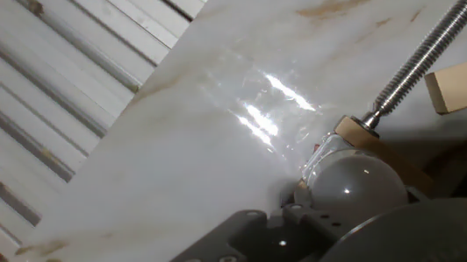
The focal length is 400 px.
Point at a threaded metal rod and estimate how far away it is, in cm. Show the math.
Location: (434, 46)
Opposite edges: (422, 41), (440, 55)
Span in pixels = sqrt((440 - 422)^2 + (55 - 41)^2) = 23 px
Real span: about 1.6 cm
Distance = focal length * real span / span in pixels = 400 * 1.6 / 23 = 27.8 cm
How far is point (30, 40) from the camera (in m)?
0.326
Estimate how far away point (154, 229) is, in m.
0.313
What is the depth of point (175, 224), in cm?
31.2
